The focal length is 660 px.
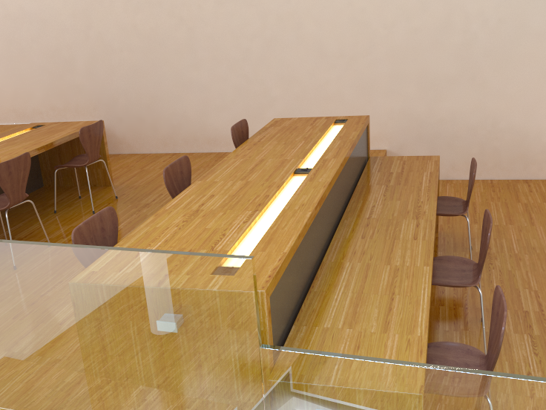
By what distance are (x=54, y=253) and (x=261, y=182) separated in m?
1.45

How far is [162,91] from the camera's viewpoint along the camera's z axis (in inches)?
276

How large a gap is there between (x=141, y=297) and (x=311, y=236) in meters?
1.05

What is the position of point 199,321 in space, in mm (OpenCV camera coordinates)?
(-248, 395, 2211)

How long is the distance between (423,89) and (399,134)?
0.48 meters

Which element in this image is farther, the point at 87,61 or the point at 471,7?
the point at 87,61

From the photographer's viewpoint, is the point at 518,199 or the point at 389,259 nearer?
the point at 389,259

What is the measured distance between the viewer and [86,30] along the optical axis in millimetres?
7017

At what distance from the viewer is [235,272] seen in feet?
6.91

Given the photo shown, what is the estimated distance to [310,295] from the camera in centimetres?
288

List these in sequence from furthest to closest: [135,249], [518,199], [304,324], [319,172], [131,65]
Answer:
1. [131,65]
2. [518,199]
3. [319,172]
4. [304,324]
5. [135,249]

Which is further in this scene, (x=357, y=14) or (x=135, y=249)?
(x=357, y=14)

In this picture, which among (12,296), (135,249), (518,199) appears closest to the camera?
(135,249)

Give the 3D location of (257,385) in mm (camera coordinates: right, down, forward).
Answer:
(-54, 616, 2218)

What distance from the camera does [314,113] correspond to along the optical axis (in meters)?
6.70

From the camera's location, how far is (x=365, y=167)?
16.1ft

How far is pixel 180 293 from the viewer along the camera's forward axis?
7.22 ft

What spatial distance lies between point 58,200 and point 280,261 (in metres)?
3.75

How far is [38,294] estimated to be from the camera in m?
2.41

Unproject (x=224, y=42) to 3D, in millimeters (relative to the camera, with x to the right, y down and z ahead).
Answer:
(-494, -1632, 6700)

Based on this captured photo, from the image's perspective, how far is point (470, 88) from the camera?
247 inches

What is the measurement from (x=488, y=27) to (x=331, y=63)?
1440 mm

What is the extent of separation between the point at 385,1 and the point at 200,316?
4776 mm
